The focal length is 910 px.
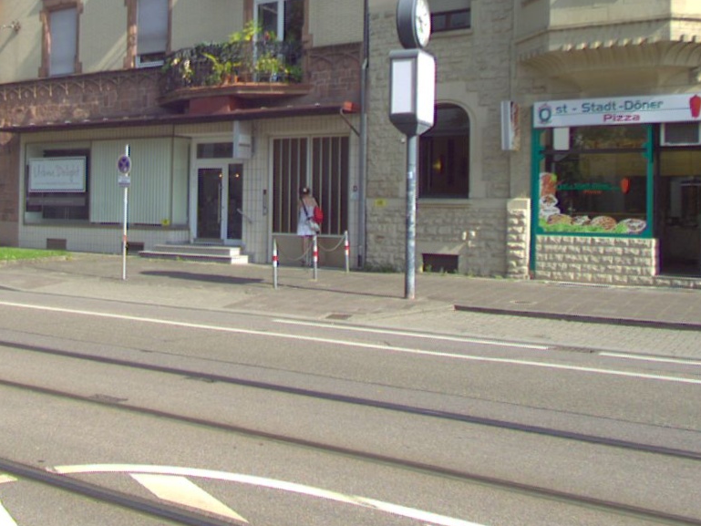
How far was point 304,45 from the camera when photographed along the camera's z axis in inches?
852

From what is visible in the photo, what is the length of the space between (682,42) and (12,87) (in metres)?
18.2

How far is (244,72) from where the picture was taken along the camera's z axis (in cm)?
2242

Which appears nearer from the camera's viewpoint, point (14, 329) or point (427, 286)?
point (14, 329)

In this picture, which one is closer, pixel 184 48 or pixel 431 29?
pixel 431 29

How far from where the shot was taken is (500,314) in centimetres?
1514

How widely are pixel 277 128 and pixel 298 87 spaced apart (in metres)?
1.12

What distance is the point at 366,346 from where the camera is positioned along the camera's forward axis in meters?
11.5

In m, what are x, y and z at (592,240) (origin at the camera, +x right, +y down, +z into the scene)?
(4.46, -0.46, 18.87)

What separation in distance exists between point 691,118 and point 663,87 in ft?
2.58

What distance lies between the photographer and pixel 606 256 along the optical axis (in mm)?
18763

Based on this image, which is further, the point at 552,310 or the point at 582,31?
the point at 582,31

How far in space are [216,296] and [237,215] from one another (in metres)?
9.89

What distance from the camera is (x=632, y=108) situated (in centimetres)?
1835

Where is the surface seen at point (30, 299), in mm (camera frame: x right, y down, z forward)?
(-5725, 694, 15771)

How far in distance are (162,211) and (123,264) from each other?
2202 millimetres

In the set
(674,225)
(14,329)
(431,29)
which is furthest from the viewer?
(674,225)

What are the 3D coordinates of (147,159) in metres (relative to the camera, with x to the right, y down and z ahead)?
(-5.44, -2.70, 24.04)

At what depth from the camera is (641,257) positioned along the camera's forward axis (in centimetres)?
1850

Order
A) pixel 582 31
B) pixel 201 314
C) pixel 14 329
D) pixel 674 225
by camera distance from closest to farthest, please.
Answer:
1. pixel 14 329
2. pixel 201 314
3. pixel 582 31
4. pixel 674 225

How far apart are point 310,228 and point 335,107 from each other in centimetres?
288

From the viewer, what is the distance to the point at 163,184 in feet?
78.0

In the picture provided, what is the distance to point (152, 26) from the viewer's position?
24.0m
